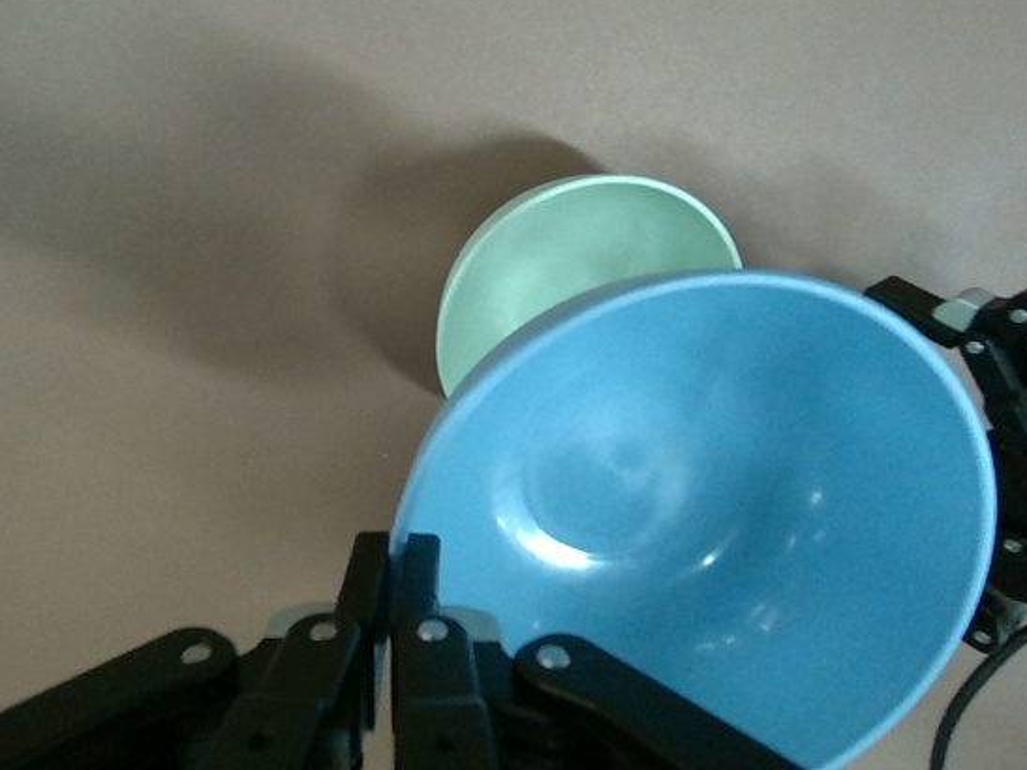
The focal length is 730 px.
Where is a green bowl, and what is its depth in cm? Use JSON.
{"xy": [567, 267], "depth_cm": 32.9}
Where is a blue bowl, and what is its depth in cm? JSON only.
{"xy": [716, 498], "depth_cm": 19.8}
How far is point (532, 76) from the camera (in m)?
0.31
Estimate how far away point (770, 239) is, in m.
0.36
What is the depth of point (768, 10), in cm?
31.5
